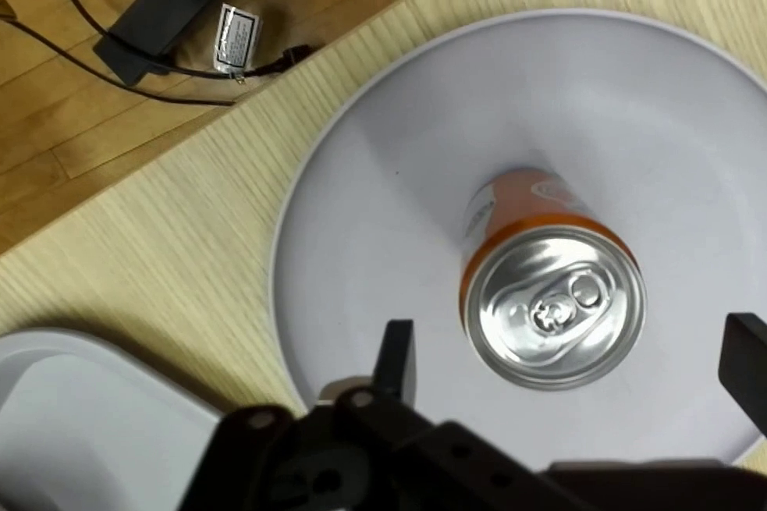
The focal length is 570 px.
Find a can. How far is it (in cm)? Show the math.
Pixel: (552, 282)
Endpoints: (474, 350), (603, 223)
Size in the image = sqrt((603 - 474)^2 + (350 - 223)^2) = 181 px
Real size ≈ 5.3 cm
Distance = focal length * real size / size in the image = 570 * 5.3 / 181 = 16.7 cm
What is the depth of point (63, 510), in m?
0.326
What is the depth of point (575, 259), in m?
0.163
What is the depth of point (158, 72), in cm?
89.1
